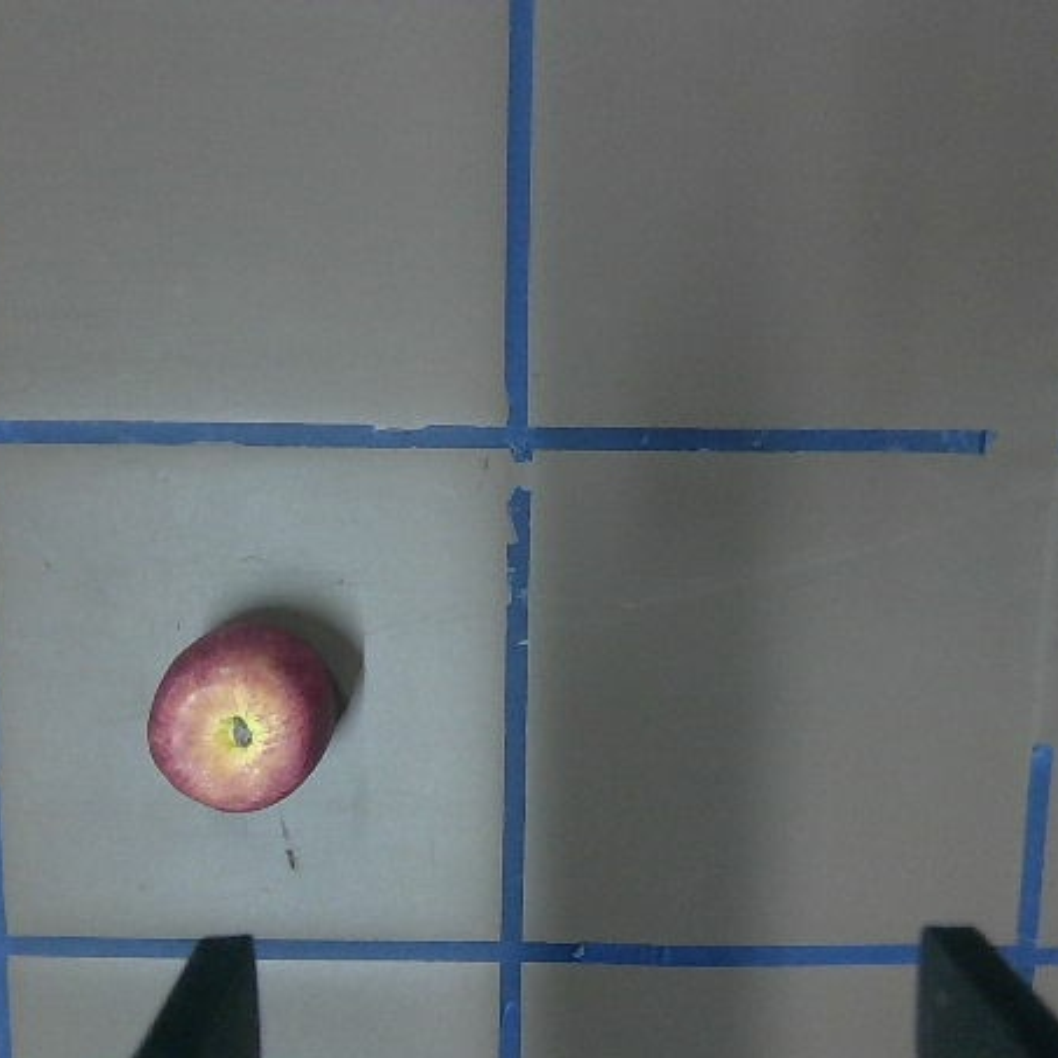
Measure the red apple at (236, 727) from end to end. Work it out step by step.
True size ≈ 7.6 cm
Edge pixels: (200, 802), (285, 631)
Size in the image = √((285 − 200)² + (802 − 631)²) = 191 px
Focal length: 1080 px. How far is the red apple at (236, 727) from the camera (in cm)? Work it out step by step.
Distance from the camera = focal length × true size / size in the image = 1080 × 7.6 / 191 = 43.0 cm
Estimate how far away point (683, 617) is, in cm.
48.0
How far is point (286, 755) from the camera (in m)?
0.430
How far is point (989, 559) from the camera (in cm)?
47.5
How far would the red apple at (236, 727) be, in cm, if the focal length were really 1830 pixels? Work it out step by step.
Distance from the camera = focal length × true size / size in the image = 1830 × 7.6 / 191 = 72.8 cm
